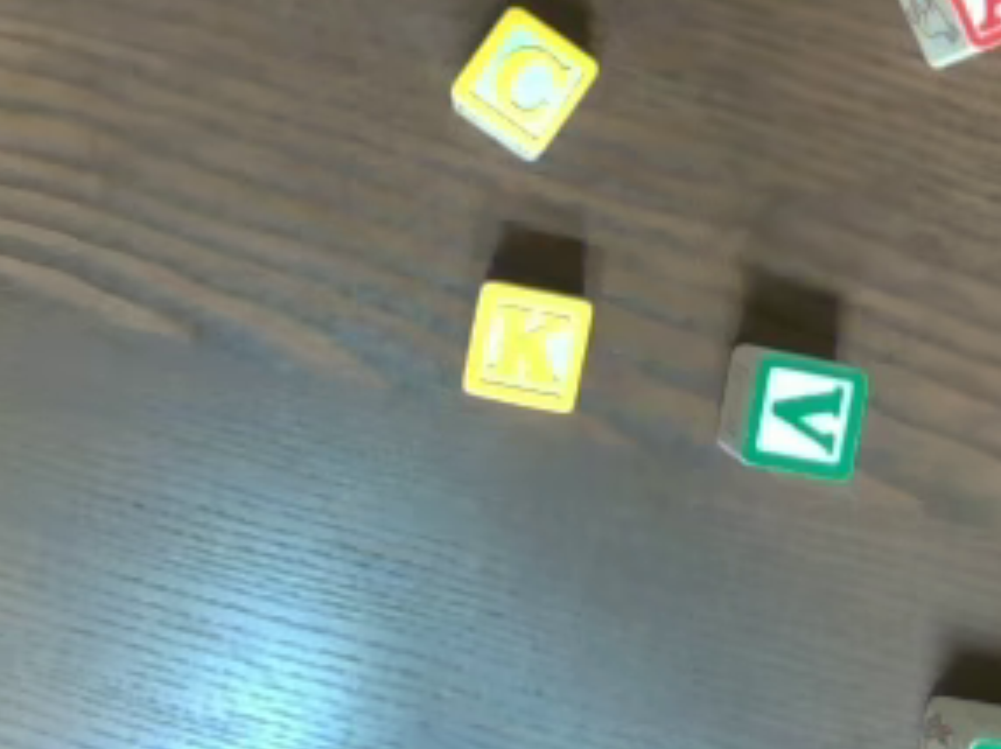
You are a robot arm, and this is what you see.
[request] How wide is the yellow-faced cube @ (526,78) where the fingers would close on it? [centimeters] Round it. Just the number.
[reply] 3
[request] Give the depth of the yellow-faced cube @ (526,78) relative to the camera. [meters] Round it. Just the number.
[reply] 0.30
